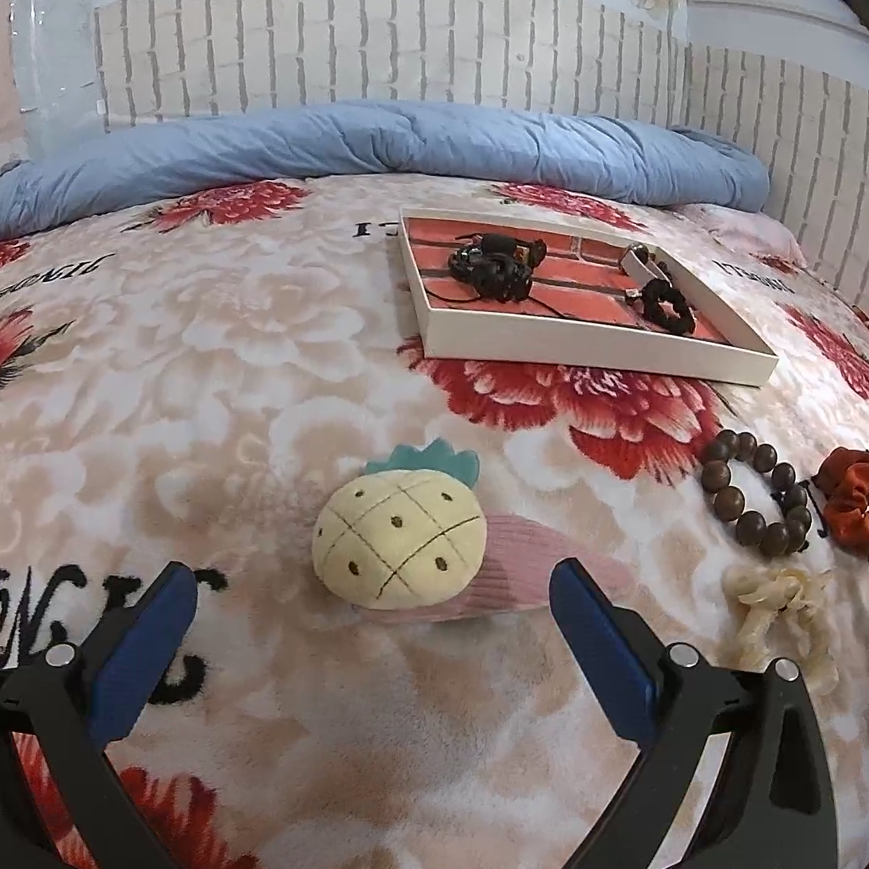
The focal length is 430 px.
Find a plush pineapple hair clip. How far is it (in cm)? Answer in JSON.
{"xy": [398, 541], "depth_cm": 12.9}
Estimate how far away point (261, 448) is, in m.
0.21
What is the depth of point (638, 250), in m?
0.36
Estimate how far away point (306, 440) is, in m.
0.21
